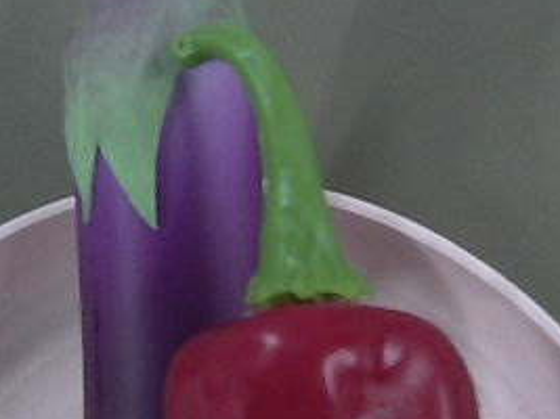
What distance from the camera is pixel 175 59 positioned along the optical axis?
0.165 m

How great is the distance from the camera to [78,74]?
171mm

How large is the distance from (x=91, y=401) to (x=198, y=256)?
0.118 feet

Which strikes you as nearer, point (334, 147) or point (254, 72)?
point (254, 72)

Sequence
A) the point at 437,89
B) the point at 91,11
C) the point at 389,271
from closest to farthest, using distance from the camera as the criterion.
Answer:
1. the point at 91,11
2. the point at 389,271
3. the point at 437,89

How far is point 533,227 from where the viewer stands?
0.226 meters

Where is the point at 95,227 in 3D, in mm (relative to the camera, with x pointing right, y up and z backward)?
(-33, -3, -173)

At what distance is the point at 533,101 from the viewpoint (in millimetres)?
229

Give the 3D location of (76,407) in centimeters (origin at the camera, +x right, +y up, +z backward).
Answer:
(-4.7, -4.6, -23.0)

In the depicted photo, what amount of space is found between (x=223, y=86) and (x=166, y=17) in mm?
15

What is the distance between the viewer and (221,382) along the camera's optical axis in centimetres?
12.3

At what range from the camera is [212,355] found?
0.124 meters

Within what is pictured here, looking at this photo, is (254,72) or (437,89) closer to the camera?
(254,72)

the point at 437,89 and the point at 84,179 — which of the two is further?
the point at 437,89

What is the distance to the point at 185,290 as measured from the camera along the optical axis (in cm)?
17.0

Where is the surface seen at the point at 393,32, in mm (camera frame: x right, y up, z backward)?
(28, 43, -234)

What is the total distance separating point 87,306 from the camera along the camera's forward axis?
180mm

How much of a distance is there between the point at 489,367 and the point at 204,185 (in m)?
0.083

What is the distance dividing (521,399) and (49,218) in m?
0.107

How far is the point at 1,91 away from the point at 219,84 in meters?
0.098

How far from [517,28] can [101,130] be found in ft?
0.367

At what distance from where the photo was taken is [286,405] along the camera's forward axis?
0.389 feet

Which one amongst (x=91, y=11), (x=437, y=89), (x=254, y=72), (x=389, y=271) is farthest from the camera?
(x=437, y=89)
